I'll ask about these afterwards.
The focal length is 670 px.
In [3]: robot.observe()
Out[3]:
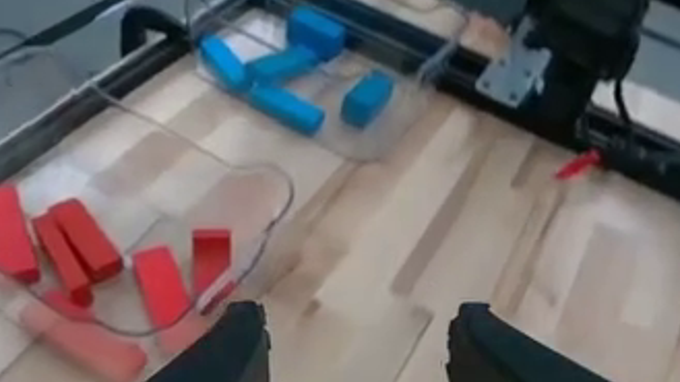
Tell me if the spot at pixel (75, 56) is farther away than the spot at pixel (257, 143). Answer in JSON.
{"estimate": true}
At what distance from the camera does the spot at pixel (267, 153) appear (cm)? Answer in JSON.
{"estimate_cm": 63.0}
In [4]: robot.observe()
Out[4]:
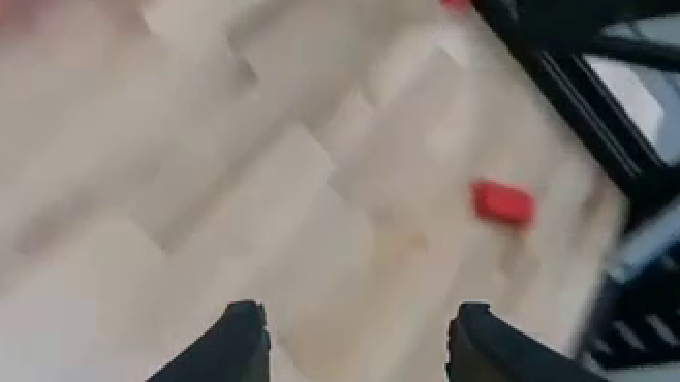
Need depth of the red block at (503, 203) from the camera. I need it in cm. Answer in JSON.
{"estimate_cm": 59.9}
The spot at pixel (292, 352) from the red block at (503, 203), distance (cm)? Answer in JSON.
{"estimate_cm": 25.4}
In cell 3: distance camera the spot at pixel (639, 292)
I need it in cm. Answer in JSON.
{"estimate_cm": 59.4}
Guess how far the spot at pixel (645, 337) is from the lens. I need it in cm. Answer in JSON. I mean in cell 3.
{"estimate_cm": 55.9}
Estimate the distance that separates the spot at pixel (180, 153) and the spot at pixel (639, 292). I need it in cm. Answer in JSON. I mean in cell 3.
{"estimate_cm": 42.5}
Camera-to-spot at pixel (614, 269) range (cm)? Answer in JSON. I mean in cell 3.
{"estimate_cm": 60.9}
